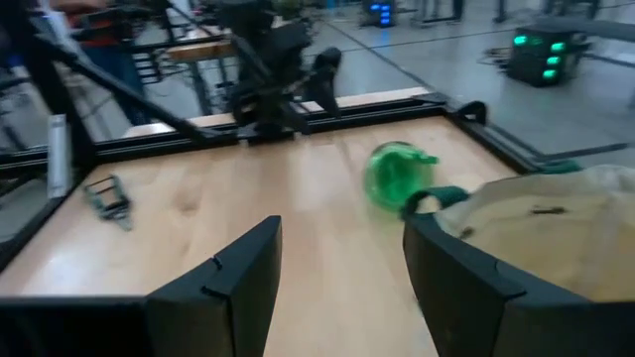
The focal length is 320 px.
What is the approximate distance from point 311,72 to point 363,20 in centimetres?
600.6

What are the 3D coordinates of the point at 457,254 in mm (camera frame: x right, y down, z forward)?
(34, 19, 76)

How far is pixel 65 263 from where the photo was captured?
39.8cm

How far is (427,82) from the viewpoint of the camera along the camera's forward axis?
3415mm

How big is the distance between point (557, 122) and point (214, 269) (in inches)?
120.31

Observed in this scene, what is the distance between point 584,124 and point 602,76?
3.963 ft

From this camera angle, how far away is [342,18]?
19.275 feet

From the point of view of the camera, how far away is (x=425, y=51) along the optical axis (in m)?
4.465

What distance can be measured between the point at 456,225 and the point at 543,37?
360.6 cm

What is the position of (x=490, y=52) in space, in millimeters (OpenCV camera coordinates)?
(2264, -1619, 4131)

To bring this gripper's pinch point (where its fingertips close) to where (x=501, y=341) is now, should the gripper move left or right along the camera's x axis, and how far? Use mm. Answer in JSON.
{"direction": "right", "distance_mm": 24}

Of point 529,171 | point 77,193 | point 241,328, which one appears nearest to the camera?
point 241,328

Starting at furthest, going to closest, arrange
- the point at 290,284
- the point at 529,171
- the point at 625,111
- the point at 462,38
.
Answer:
the point at 462,38 → the point at 625,111 → the point at 529,171 → the point at 290,284

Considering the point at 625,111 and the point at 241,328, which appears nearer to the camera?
the point at 241,328

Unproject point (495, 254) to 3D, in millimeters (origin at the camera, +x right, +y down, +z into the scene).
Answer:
(137, 59, 244)

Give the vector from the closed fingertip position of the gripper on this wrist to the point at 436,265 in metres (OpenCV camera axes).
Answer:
(0.021, 0.004, -0.026)

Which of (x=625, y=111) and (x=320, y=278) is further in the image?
(x=625, y=111)

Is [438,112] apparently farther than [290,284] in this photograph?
Yes

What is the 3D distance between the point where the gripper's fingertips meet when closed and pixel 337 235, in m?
0.292

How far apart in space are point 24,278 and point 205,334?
48.2 centimetres

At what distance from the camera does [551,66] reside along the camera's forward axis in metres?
2.973

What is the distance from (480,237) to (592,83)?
3.820m

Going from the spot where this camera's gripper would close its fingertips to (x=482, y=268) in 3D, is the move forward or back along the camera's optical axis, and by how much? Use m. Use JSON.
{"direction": "back", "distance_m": 0.040}

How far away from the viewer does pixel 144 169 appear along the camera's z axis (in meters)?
0.586

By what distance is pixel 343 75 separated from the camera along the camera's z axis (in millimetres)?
3781

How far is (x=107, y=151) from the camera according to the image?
62.6 centimetres

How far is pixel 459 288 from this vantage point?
0.072 metres
